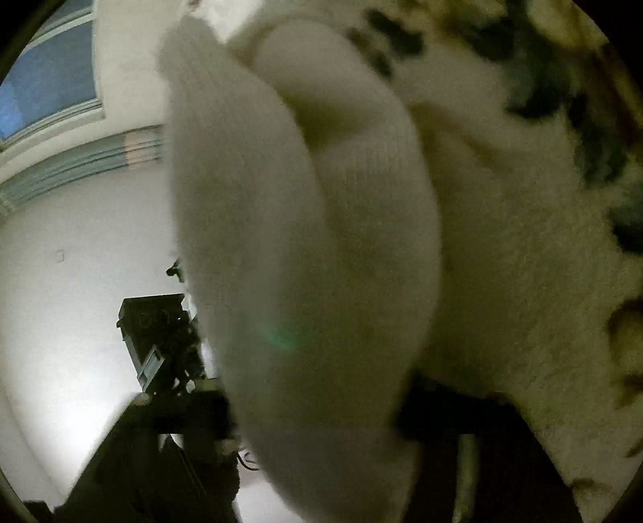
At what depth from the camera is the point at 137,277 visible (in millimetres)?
1472

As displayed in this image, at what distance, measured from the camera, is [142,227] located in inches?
61.23

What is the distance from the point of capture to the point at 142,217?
5.124 feet

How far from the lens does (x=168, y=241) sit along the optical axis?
1673 millimetres

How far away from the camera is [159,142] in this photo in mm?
1342

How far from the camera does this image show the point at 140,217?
154.9 centimetres

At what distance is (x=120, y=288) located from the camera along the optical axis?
1.370 m

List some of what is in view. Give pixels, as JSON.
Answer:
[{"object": "white sock", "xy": [302, 261]}, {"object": "floral blanket", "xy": [543, 261]}, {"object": "window", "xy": [49, 80]}]
